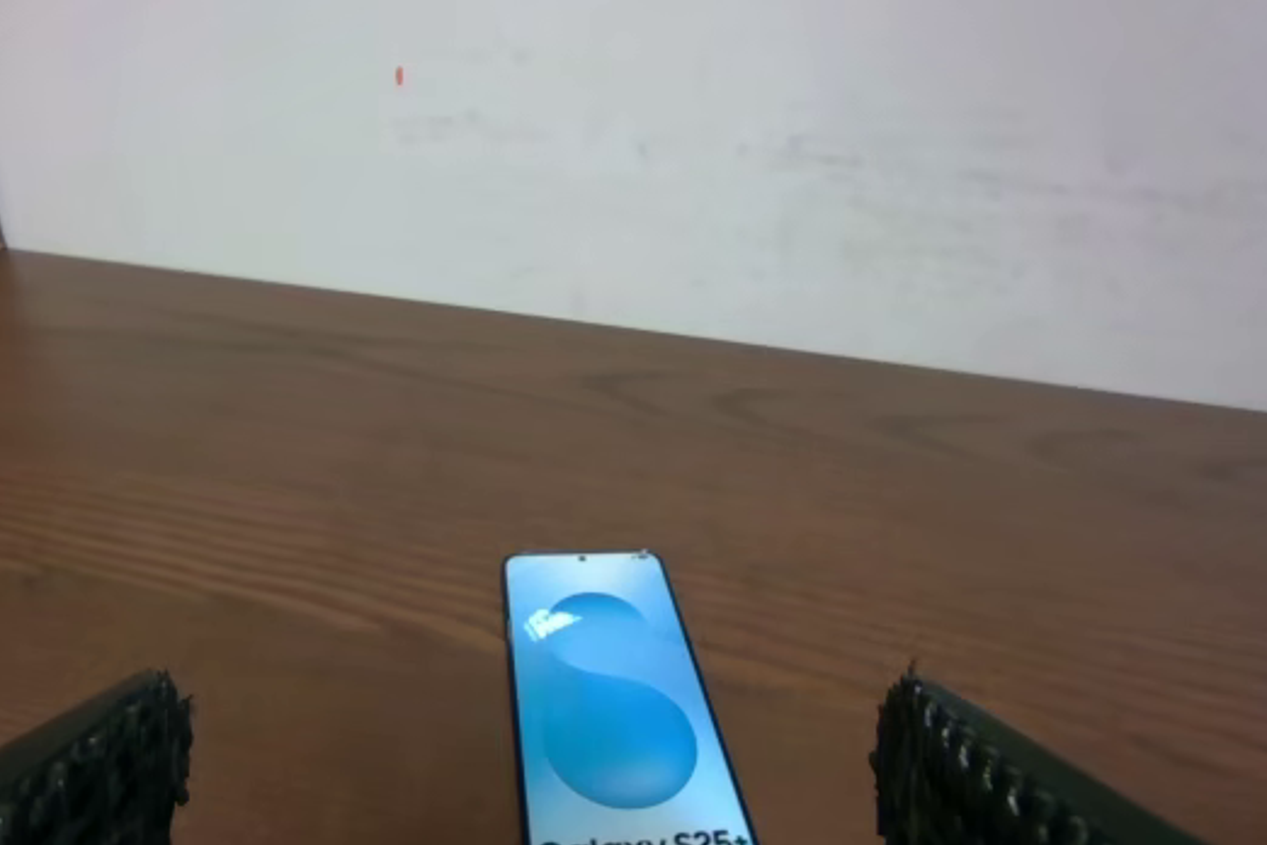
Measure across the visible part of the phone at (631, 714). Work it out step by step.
Real size ≈ 7.3 cm
Endpoints: (516, 723), (710, 708)
Apparent size = √((710 − 516)² + (723 − 708)²) = 195 px
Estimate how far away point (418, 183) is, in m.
0.587
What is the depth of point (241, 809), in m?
0.257
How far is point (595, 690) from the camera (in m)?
0.299
